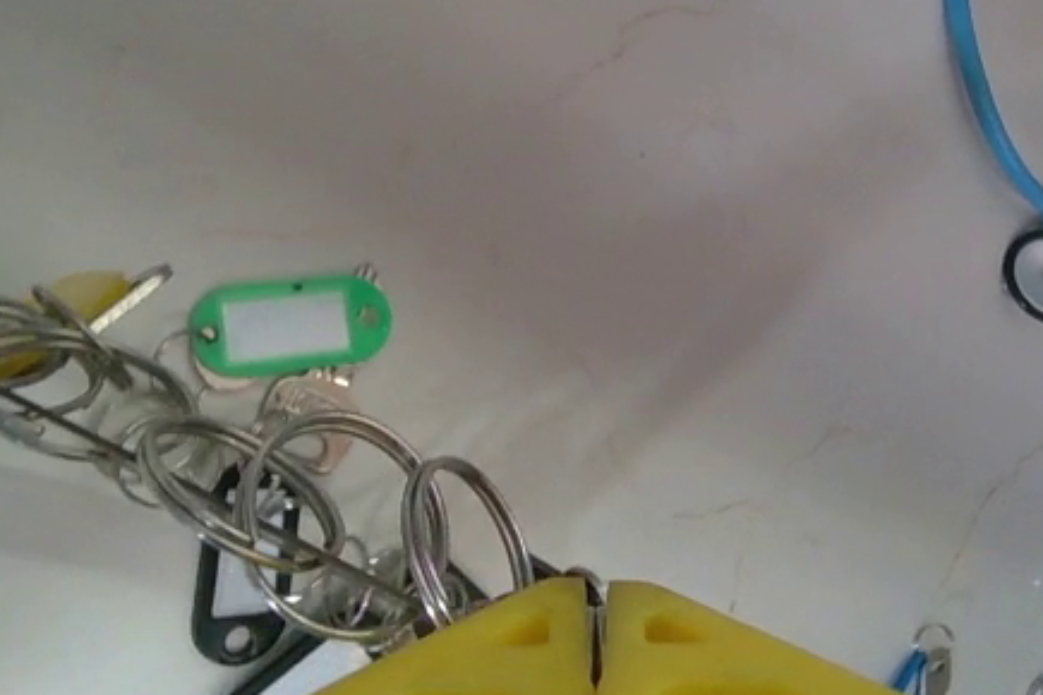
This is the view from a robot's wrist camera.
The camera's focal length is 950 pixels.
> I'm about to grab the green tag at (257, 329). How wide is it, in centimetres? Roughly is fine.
2cm
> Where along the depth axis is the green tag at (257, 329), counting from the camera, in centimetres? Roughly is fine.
22cm
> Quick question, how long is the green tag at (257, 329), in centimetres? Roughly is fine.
5cm
